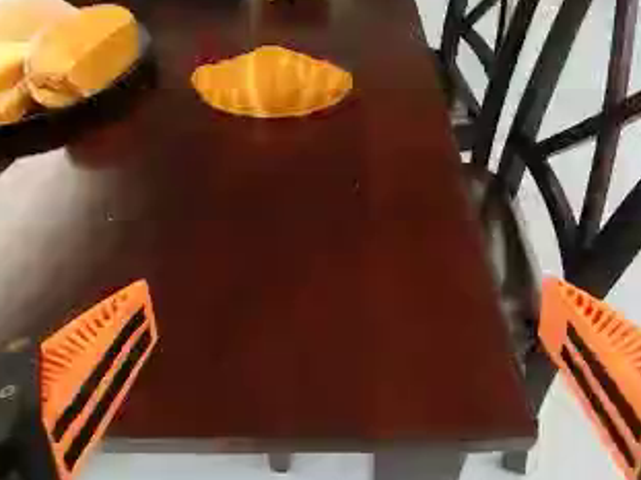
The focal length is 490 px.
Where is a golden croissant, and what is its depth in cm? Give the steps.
Location: (271, 81)
Edges: (192, 81), (351, 81)
Span in pixels = 351 - 192 = 159 px
Real span ≈ 14.5 cm
Distance from the camera = focal length × real span / span in pixels = 490 × 14.5 / 159 = 44.7 cm
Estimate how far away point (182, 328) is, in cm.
27.9
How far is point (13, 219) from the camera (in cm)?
34.8
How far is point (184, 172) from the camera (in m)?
0.387
